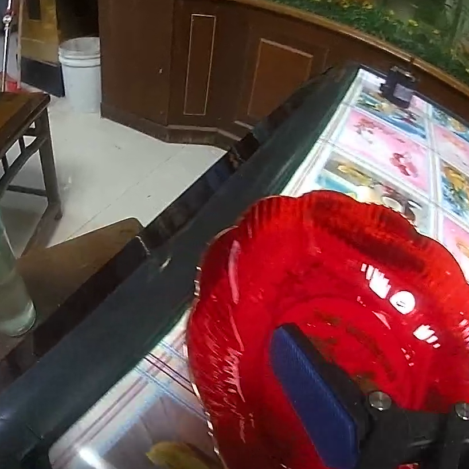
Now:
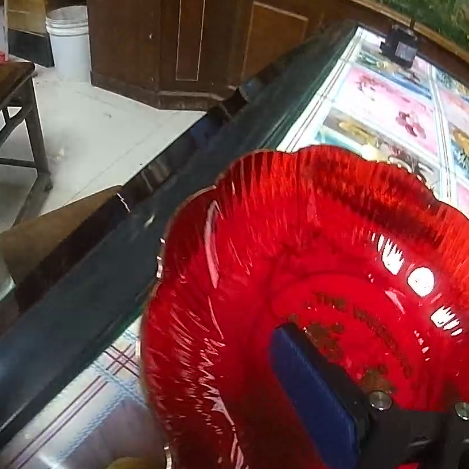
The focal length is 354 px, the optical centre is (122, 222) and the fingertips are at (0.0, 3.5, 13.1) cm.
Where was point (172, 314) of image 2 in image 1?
[205, 324]
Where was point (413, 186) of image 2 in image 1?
[399, 223]
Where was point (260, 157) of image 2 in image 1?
[271, 202]
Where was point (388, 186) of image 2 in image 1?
[378, 223]
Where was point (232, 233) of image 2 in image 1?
[249, 263]
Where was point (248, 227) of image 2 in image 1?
[261, 258]
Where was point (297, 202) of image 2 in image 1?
[300, 238]
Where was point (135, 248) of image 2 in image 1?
[151, 288]
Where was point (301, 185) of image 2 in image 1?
[303, 224]
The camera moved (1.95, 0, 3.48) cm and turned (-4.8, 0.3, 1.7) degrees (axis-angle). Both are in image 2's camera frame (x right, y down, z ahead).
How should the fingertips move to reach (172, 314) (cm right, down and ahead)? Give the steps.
Match in image 1: (205, 324)
Lens distortion: too large to triangulate
Depth ≈ 12.3 cm
Right of the camera = (x − centre x) × depth / focal length = (172 − 122) × 12.3 / 354 = 1.7 cm
Down from the camera = (y − centre y) × depth / focal length = (314 − 222) × 12.3 / 354 = 3.2 cm
From the fingertips = (right, down, depth) − fingertips = (1.7, 3.2, 12.3) − (0.0, 3.5, 13.1) = (1.7, -0.3, -0.8) cm
Is that point where the fingertips would close? yes
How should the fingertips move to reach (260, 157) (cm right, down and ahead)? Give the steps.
Match in image 1: (271, 202)
Lens distortion: too large to triangulate
Depth ≈ 15.3 cm
Right of the camera ≈ 6.4 cm
Down from the camera ≈ -3.0 cm
From the fingertips = (right, down, depth) − fingertips = (6.4, -3.0, 15.3) − (0.0, 3.5, 13.1) = (6.4, -6.5, 2.2) cm
Is that point where the fingertips would close? no
